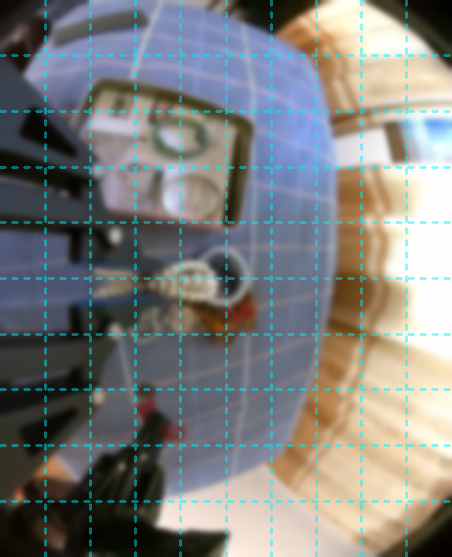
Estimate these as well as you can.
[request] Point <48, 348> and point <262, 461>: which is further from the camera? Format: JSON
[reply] {"result": "point <262, 461>"}
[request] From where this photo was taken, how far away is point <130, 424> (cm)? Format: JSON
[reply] {"result_cm": 25.7}
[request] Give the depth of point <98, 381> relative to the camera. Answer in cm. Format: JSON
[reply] {"result_cm": 6.9}
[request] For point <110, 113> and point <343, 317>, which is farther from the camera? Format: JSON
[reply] {"result": "point <343, 317>"}
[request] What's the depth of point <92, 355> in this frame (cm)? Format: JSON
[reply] {"result_cm": 6.4}
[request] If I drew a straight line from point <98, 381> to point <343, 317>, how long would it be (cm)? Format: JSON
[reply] {"result_cm": 79.3}
